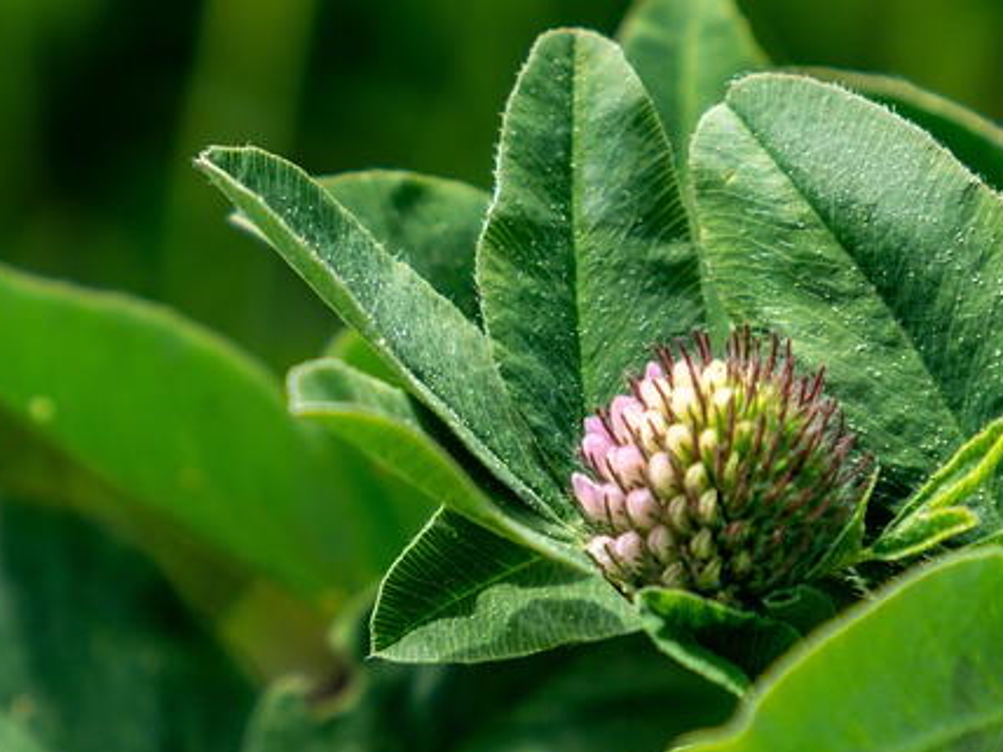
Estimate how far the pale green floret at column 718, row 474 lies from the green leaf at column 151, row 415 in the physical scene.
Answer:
0.072 metres.
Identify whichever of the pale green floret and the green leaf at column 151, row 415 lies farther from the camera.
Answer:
The green leaf.
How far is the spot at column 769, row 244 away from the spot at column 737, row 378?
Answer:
0.010 metres.
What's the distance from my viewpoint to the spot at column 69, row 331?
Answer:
0.249 metres.
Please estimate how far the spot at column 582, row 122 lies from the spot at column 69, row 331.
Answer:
0.060 metres.
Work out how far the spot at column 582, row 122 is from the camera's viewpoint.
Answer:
0.203 metres.
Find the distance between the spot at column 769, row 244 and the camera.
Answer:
0.197 metres.
